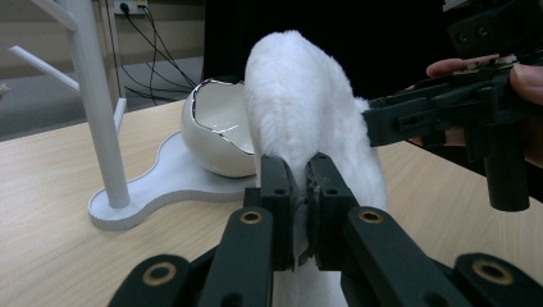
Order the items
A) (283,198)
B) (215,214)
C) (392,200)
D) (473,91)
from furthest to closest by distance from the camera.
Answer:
(392,200) → (215,214) → (473,91) → (283,198)

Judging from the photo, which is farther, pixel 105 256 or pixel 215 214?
pixel 215 214

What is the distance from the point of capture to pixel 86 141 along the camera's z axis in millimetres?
397

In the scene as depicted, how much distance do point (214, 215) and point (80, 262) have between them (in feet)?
0.427

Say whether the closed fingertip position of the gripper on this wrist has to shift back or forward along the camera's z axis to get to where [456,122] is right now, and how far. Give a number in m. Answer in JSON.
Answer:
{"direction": "forward", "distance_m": 0.057}

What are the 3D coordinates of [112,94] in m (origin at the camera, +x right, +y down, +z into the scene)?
(-0.935, -0.351, 1.620)

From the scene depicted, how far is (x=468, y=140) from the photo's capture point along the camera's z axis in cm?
18.4

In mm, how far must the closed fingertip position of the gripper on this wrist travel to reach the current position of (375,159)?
84

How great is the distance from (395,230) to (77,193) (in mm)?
353

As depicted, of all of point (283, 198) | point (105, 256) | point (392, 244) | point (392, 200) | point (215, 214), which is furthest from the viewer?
point (392, 200)

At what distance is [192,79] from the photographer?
2014 mm

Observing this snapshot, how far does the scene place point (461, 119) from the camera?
0.550 ft

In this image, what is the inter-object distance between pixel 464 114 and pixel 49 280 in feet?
1.093

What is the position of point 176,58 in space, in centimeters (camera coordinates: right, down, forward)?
(-61.7, -61.9, 179.2)

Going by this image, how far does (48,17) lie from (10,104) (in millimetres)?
788

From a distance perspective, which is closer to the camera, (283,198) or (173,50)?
(283,198)

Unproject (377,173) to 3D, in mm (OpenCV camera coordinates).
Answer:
(65, 12, 170)

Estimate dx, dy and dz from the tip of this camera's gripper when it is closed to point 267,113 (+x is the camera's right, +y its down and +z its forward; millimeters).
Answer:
(-11, -24, 2)

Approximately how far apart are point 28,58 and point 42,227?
6.37 inches

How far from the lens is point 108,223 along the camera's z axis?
0.273 m

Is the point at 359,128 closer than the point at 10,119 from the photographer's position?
Yes

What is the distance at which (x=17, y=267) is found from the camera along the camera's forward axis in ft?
0.768

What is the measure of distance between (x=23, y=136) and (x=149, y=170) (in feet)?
5.184

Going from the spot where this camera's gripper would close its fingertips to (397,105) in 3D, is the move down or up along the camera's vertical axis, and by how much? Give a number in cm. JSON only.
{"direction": "up", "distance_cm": 3.8}

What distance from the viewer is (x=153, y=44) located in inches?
64.19

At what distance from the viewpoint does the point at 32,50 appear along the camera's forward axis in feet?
4.131

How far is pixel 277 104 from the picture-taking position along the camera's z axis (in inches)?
4.49
